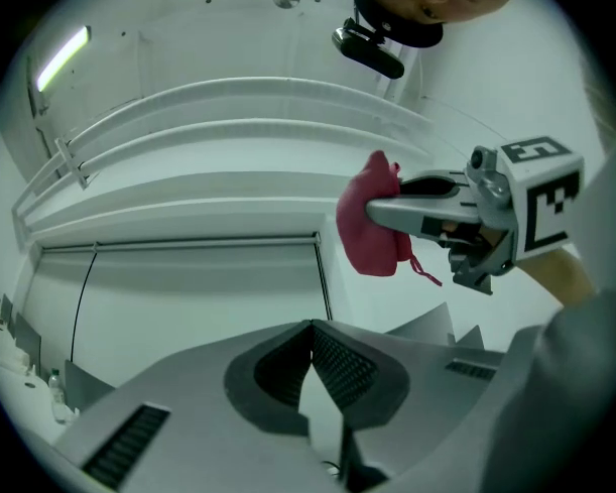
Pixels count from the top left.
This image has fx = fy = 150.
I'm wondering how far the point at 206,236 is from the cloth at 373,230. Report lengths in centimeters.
87.1 cm
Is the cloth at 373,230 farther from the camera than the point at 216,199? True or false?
false
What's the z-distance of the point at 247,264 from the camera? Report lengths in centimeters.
74.9 cm
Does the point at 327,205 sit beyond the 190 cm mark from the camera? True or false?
false
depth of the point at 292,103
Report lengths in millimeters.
566 mm
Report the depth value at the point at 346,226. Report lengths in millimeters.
172 mm
